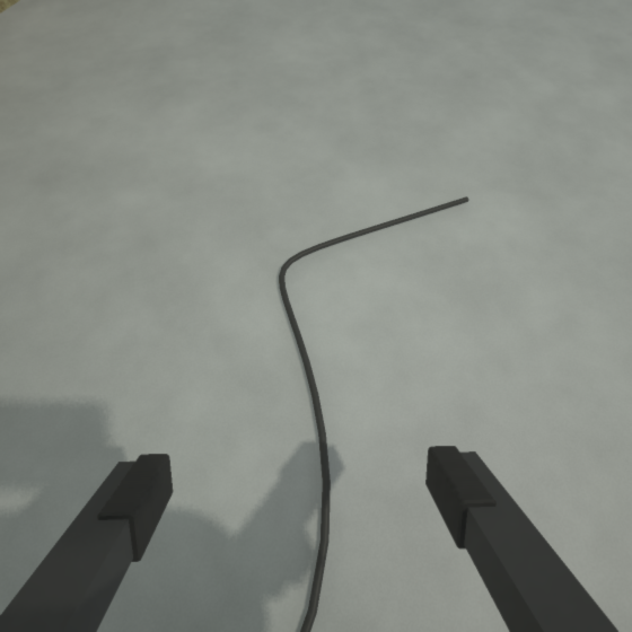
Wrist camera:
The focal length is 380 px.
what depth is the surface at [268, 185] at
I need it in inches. ~9.8 in
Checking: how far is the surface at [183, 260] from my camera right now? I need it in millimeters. ~218 mm
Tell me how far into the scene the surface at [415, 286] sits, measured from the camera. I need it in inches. ~8.2 in
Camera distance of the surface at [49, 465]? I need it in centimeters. ~16.4 cm
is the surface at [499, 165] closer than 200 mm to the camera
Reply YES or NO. NO
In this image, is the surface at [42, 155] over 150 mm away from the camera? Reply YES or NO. YES
